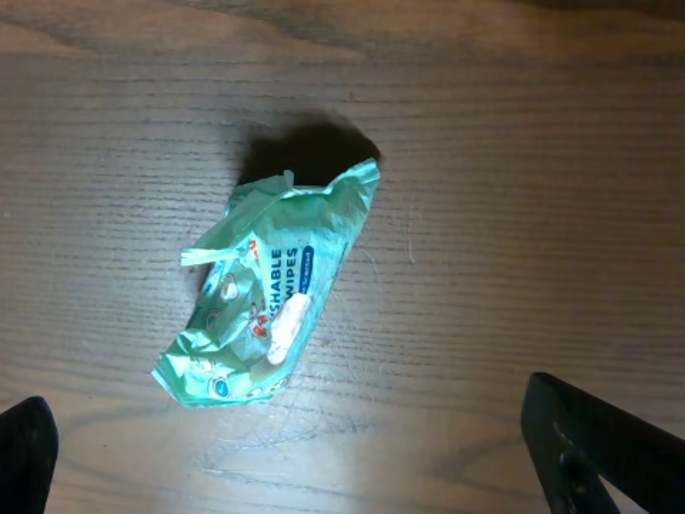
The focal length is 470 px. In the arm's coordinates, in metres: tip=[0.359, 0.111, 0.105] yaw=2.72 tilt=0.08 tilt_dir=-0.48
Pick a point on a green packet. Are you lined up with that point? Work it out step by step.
Green packet: pixel (276, 247)
Spot straight below the gripper: (291, 273)
Error right in the picture: about -0.005 m
Error up in the picture: about 0.009 m
Picture right, in the arm's axes = (cos(yaw), sin(yaw)) = (cos(2.72), sin(2.72)) = (-0.912, 0.409)
Picture up, in the arm's axes = (-sin(yaw), cos(yaw)) = (-0.409, -0.912)
Move = error right * picture right + error up * picture up = -0.005 * (-0.912, 0.409) + 0.009 * (-0.409, -0.912) = (0.001, -0.010) m
New position = tip + move = (0.359, 0.111) + (0.001, -0.010) = (0.360, 0.101) m
Distance to move = sqrt(0.001^2 + (-0.010)^2) = 0.010 m
Lined up (within 0.02 m)? 0.010 < 0.02, so yes
